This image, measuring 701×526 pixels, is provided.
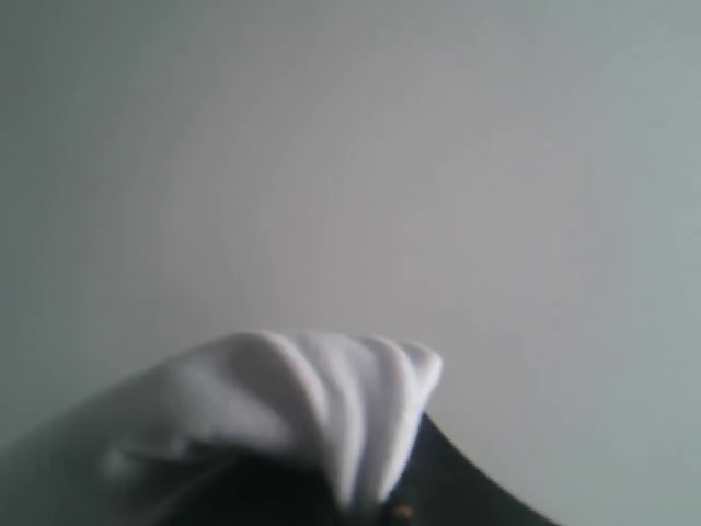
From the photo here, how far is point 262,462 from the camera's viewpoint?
7.5 centimetres

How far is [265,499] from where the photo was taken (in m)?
0.065

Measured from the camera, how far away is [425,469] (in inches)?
2.88

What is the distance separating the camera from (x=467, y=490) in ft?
0.223

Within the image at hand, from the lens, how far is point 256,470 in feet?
0.238

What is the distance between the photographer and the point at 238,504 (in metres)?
0.064
